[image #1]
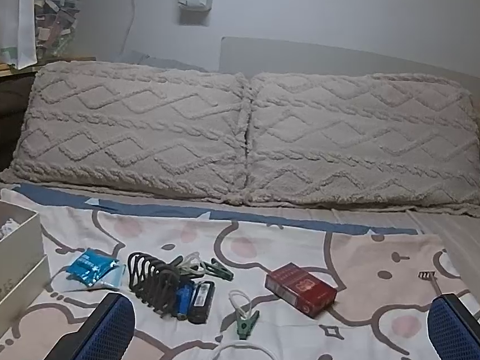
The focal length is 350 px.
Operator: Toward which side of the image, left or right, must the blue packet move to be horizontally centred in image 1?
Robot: right
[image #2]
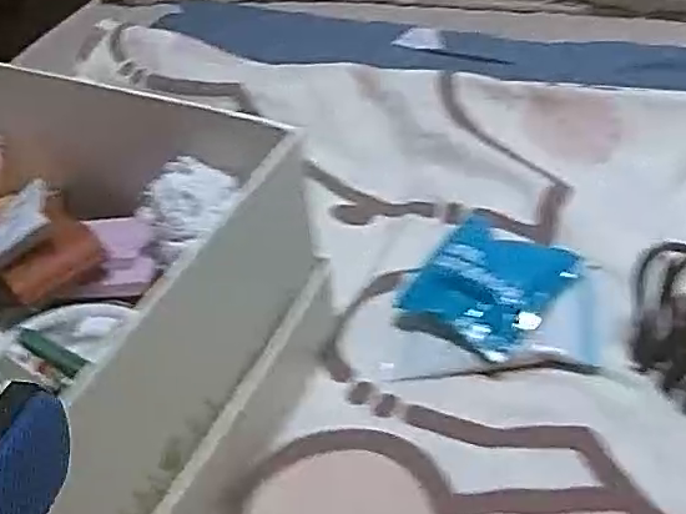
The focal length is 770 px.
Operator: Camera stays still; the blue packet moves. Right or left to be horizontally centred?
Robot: left
